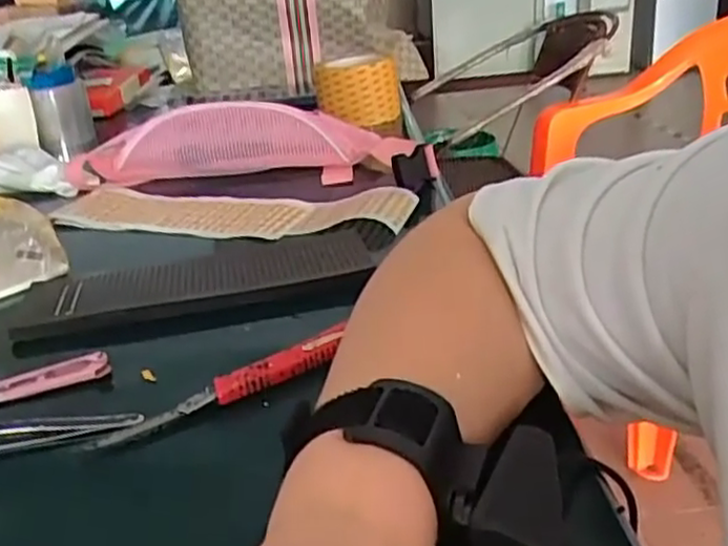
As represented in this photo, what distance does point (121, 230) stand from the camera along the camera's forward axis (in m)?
0.665

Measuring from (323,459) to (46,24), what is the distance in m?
1.381

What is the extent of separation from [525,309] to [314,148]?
48.9cm

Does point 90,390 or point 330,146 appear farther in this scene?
point 330,146

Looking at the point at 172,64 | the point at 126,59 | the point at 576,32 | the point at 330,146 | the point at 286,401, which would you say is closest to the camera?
the point at 286,401

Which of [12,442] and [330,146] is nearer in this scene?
[12,442]

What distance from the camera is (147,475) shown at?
0.340 meters

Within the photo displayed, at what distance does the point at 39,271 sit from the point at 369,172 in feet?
1.178

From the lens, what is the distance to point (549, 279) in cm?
32.1

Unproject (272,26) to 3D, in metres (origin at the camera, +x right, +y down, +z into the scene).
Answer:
(-0.135, -0.363, 1.070)

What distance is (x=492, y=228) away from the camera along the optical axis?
1.146 ft

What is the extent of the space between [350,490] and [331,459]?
0.016m

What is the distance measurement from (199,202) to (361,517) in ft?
1.676

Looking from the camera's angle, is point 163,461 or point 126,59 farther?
point 126,59

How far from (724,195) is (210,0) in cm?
95.8

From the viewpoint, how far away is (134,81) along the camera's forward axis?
4.007 feet

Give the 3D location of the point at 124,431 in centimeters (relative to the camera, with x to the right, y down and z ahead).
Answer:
(-12.3, 8.1, 36.7)

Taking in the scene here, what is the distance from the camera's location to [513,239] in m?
0.339

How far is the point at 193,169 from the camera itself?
78.7 centimetres

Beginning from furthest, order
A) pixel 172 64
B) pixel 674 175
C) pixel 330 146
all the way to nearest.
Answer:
pixel 172 64
pixel 330 146
pixel 674 175

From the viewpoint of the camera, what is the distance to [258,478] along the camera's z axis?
33.8 cm

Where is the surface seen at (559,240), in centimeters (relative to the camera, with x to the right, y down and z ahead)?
(8.3, -1.4, 31.8)

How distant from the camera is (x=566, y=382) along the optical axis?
1.082ft
